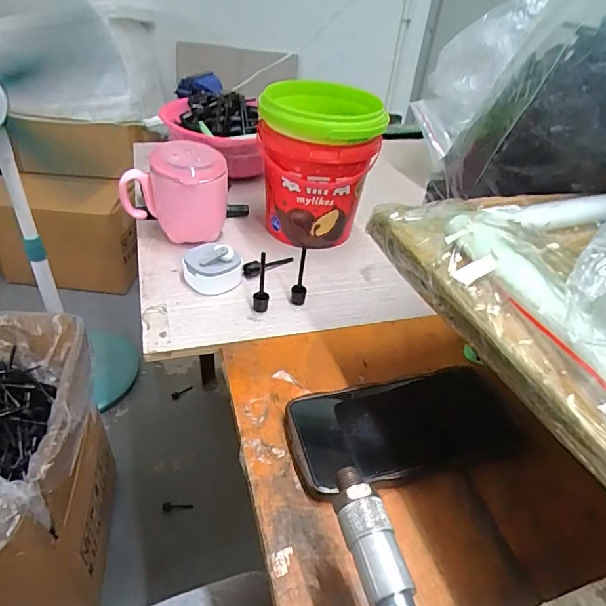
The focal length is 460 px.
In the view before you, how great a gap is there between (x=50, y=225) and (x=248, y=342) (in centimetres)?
121.6

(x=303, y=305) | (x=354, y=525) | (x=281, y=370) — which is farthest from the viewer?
(x=303, y=305)

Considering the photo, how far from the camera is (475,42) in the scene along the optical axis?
1.867 ft

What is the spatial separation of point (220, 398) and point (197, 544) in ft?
1.155

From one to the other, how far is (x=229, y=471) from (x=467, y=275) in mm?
940

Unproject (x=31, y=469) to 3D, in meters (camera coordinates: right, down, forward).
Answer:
(-0.339, 0.209, 0.570)

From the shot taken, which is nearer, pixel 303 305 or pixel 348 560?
pixel 348 560

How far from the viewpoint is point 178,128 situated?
1.974 feet

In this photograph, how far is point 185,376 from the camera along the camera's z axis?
132.6 centimetres

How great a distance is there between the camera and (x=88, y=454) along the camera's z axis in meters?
0.769

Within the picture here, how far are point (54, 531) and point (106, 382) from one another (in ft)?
1.825

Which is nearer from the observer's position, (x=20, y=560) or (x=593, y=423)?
(x=593, y=423)

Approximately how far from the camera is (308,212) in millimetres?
501

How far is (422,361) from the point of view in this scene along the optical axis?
39.6 centimetres

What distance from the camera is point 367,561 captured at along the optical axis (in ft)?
0.660

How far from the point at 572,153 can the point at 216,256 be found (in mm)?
323

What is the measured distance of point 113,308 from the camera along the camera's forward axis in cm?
152.2

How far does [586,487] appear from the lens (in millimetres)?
318

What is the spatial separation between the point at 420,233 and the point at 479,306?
0.075 metres

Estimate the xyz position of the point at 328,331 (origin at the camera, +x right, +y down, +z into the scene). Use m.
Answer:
(0.024, 0.027, 0.428)

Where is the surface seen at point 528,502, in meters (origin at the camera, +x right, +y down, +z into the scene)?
(0.150, 0.133, 0.304)

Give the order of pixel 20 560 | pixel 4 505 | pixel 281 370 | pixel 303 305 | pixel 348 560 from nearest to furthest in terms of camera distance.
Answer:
pixel 348 560 → pixel 281 370 → pixel 303 305 → pixel 4 505 → pixel 20 560

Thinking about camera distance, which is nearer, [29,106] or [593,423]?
[593,423]
